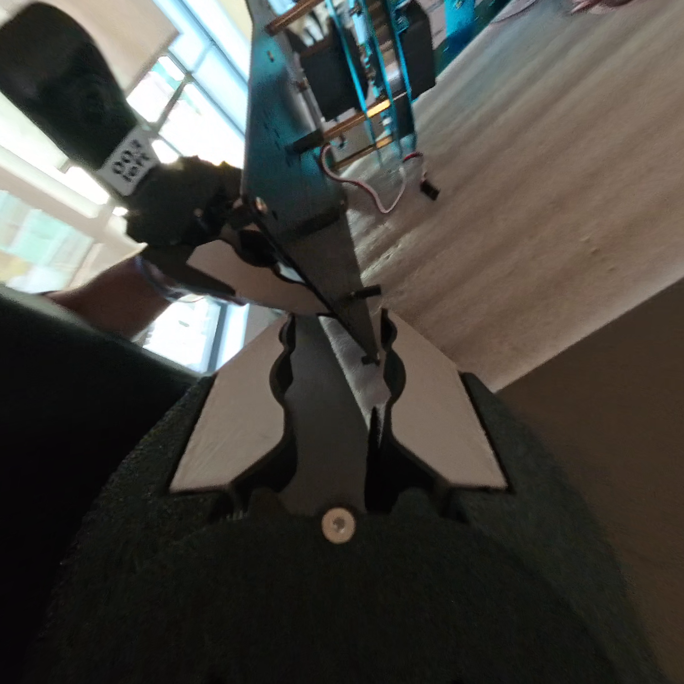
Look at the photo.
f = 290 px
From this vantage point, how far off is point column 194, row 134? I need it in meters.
2.708 meters
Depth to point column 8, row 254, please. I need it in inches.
59.2 inches
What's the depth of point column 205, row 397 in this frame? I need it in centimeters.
8.4 centimeters
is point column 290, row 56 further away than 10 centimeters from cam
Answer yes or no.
Yes
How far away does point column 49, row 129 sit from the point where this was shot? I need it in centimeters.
13.2 centimeters
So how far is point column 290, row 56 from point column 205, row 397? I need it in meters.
0.265 meters
